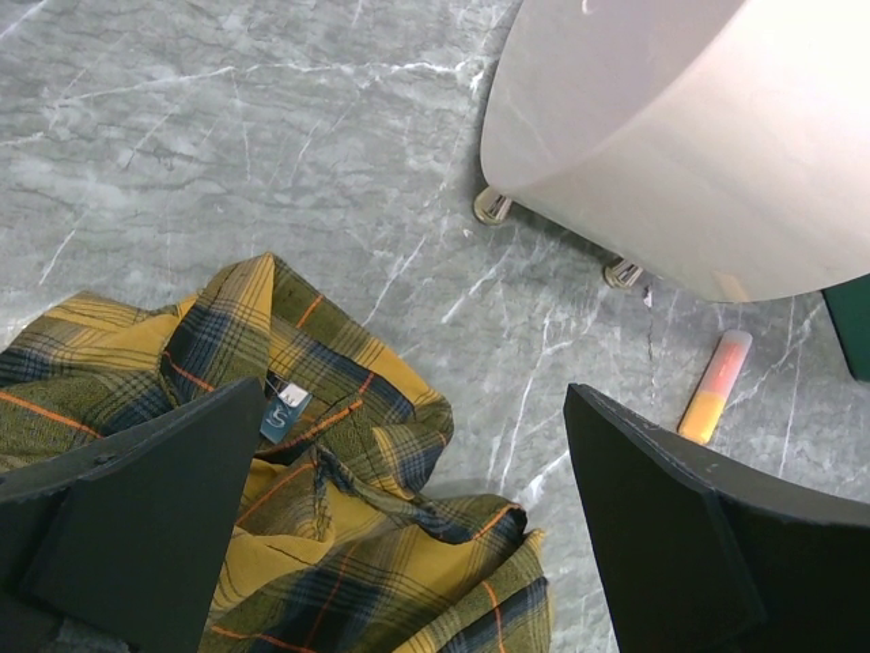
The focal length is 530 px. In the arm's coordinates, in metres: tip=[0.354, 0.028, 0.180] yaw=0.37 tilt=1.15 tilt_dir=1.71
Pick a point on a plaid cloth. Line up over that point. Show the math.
Plaid cloth: at (345, 561)
Going straight down, the gripper lands at: (324, 410)
Offset right in the image ≈ 0.033 m
Offset up in the image ≈ -0.074 m
Image right, in the arm's axes = (cos(yaw), sin(yaw)) = (cos(0.37), sin(0.37)) = (0.932, 0.362)
Image up, in the arm's axes = (-sin(yaw), cos(yaw)) = (-0.362, 0.932)
Move = offset right · image right + offset up · image up = 0.033 · (0.932, 0.362) + (-0.074) · (-0.362, 0.932) = (0.058, -0.057) m
New position = tip + move = (0.354, 0.028) + (0.058, -0.057) = (0.412, -0.029) m
Length of the move = √(0.058² + (-0.057)²) = 0.081 m
Lined up to begin with (within 0.02 m)? 0.081 ≥ 0.02, so no
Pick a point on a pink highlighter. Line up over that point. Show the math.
Pink highlighter: at (702, 415)
Going straight down, the gripper lands at: (324, 410)
Offset right in the image ≈ 0.328 m
Offset up in the image ≈ 0.013 m
Image right, in the arm's axes = (cos(yaw), sin(yaw)) = (cos(0.37), sin(0.37)) = (0.932, 0.362)
Image up, in the arm's axes = (-sin(yaw), cos(yaw)) = (-0.362, 0.932)
Move = offset right · image right + offset up · image up = 0.328 · (0.932, 0.362) + 0.013 · (-0.362, 0.932) = (0.301, 0.131) m
New position = tip + move = (0.354, 0.028) + (0.301, 0.131) = (0.655, 0.159) m
Length of the move = √(0.301² + 0.131²) = 0.328 m
Lined up to begin with (within 0.02 m)? 0.328 ≥ 0.02, so no
